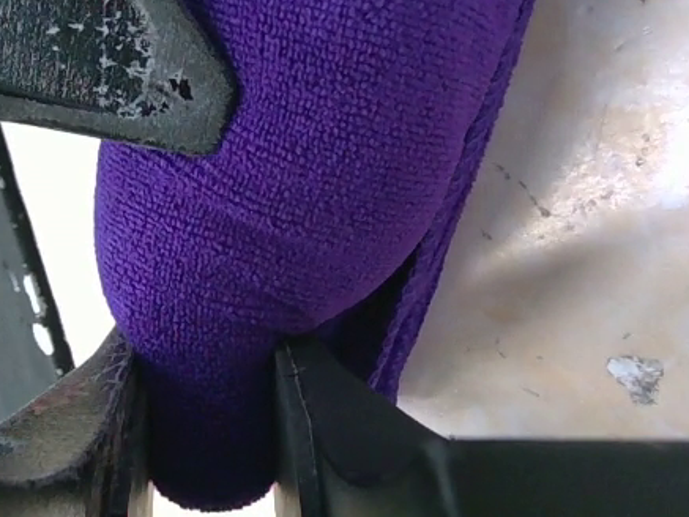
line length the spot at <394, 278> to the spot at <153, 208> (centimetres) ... 5.1
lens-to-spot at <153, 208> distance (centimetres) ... 10.3
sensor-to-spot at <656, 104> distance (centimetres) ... 12.1
